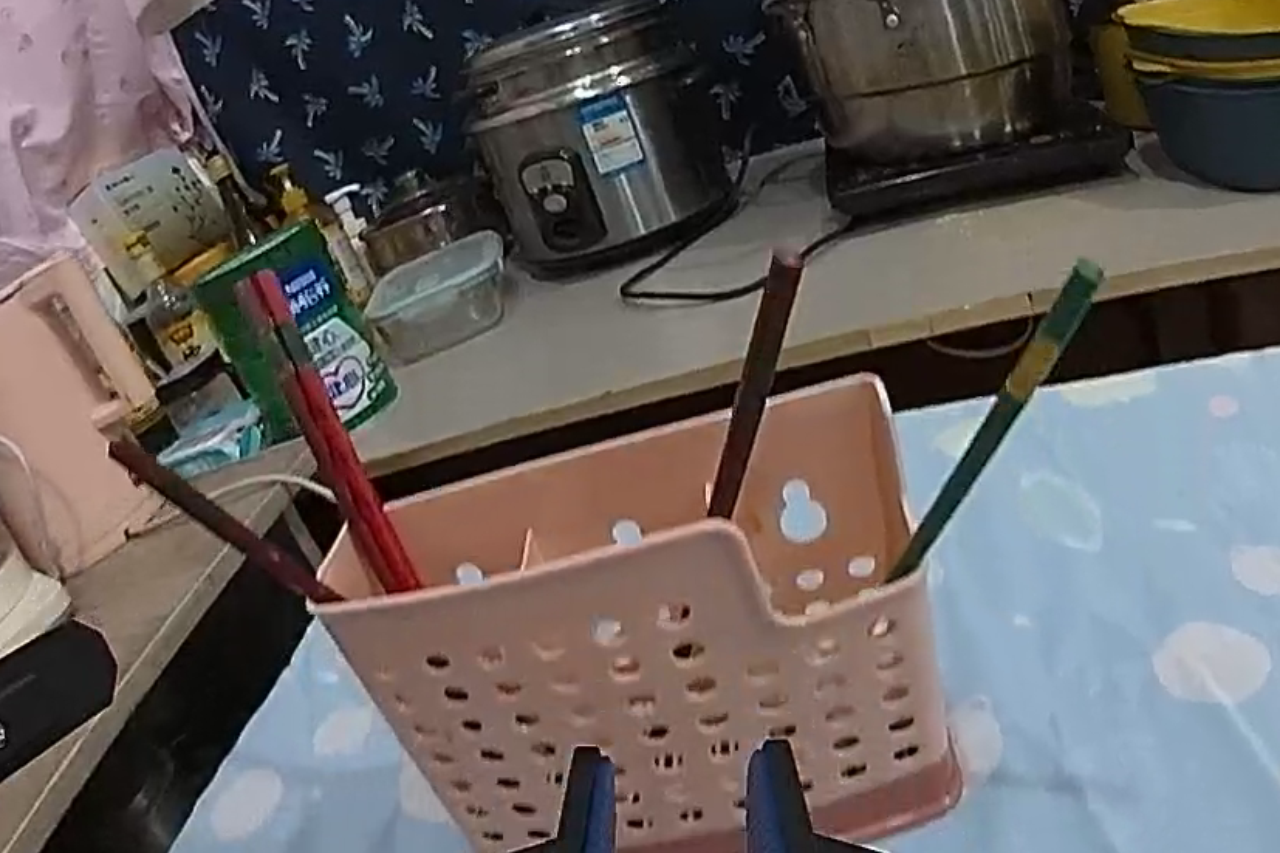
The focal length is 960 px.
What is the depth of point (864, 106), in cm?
77.5
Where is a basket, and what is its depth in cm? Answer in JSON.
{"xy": [590, 607], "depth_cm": 26.9}
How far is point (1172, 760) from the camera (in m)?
0.301
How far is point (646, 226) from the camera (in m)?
0.929
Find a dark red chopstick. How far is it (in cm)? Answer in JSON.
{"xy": [762, 376], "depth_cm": 22.7}
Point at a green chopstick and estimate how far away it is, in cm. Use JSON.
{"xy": [1081, 285], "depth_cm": 19.7}
